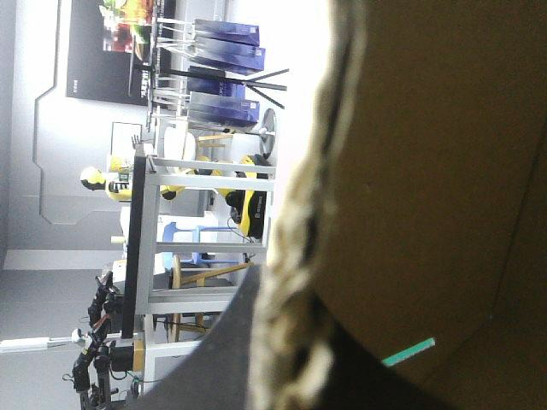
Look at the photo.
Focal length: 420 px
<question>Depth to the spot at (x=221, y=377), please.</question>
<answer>About 3 inches.</answer>
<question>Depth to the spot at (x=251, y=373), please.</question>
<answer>About 3 inches.</answer>
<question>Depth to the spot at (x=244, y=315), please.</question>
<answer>About 3 inches.</answer>
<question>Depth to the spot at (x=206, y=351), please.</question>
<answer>About 3 inches.</answer>
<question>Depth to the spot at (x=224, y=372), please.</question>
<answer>About 3 inches.</answer>
